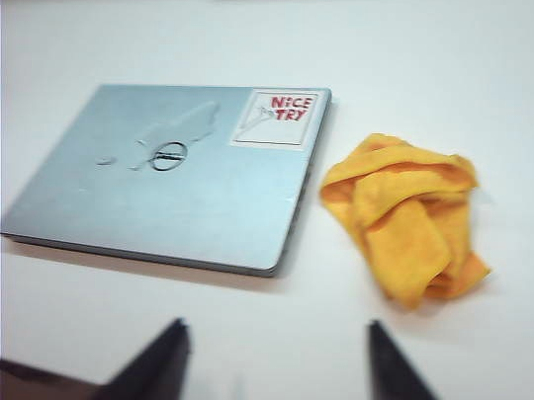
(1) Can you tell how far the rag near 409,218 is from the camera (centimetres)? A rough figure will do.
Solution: around 38 centimetres
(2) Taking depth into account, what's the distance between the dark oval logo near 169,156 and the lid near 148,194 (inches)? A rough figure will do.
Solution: around 2 inches
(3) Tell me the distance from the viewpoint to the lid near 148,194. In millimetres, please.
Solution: around 467 millimetres
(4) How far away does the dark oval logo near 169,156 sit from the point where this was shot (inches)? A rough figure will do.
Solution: around 20 inches
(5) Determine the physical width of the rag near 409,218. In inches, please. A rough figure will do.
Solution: around 5 inches
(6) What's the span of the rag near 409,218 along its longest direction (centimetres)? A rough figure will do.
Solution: around 18 centimetres
